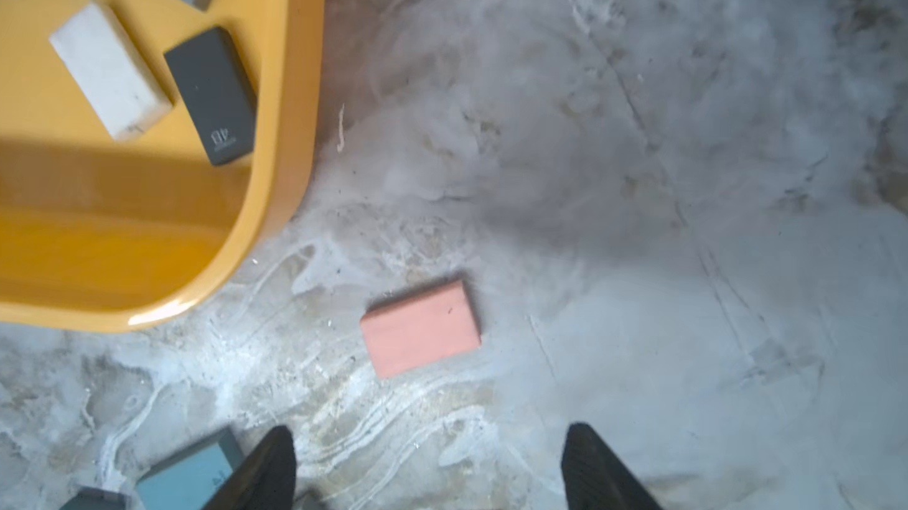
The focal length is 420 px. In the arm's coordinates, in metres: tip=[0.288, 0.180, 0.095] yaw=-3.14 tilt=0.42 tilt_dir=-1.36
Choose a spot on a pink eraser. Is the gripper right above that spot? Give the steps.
Pink eraser: pixel (419, 327)
Where the gripper would land: (450, 337)
Error right in the image ~ -0.013 m
Error up in the image ~ 0.003 m
Image right, in the arm's axes = (cos(yaw), sin(yaw)) = (cos(-3.14), sin(-3.14)) = (-1.000, -0.002)
Image up, in the arm's axes = (-sin(yaw), cos(yaw)) = (0.002, -1.000)
Move = error right * image right + error up * image up = -0.013 * (-1.000, -0.002) + 0.003 * (0.002, -1.000) = (0.013, -0.003) m
Target = tip + move = (0.288, 0.180) + (0.013, -0.003) = (0.301, 0.177) m
Distance to move = sqrt(0.013**2 + (-0.003)**2) = 0.013 m
Lined up (within 0.02 m)? 0.013 < 0.02, so yes
